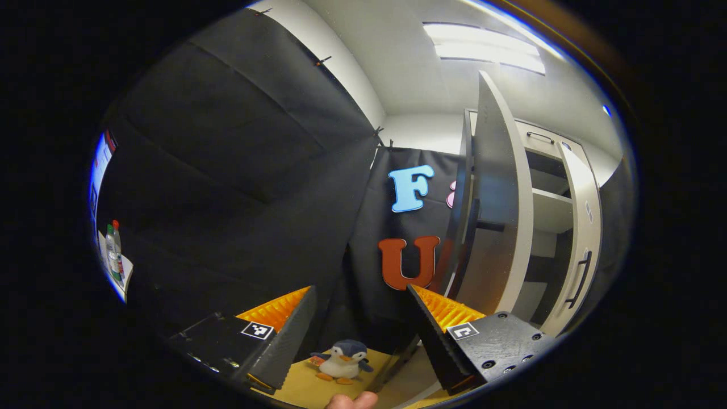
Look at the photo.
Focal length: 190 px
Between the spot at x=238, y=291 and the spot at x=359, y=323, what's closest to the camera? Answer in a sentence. For the spot at x=238, y=291 versus the spot at x=359, y=323, closer to the camera is the spot at x=238, y=291.
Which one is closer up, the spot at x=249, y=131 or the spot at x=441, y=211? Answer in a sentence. Of the spot at x=249, y=131 and the spot at x=441, y=211, the shallower in depth is the spot at x=249, y=131.
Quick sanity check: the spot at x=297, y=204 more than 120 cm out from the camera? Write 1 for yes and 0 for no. 0
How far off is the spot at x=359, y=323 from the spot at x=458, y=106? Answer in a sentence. The 3D distance between the spot at x=458, y=106 and the spot at x=359, y=323 comes to 235.3 cm.
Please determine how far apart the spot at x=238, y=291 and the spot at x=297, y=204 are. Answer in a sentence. distance from the spot at x=238, y=291 to the spot at x=297, y=204 is roughly 44.7 cm
